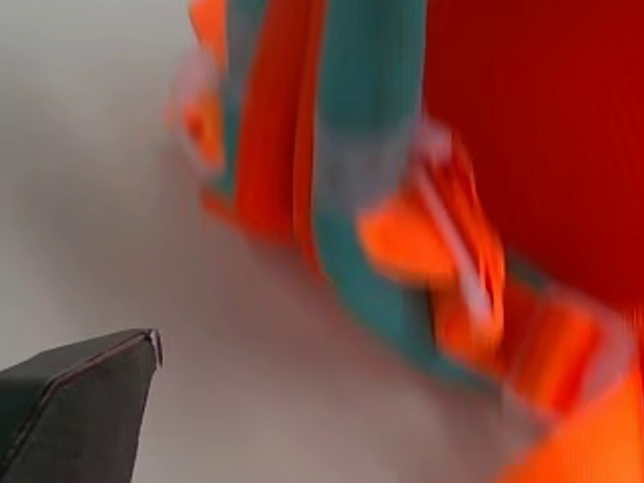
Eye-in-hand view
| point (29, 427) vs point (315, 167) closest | point (29, 427) |
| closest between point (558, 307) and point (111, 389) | point (111, 389) |
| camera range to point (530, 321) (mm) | 186 |
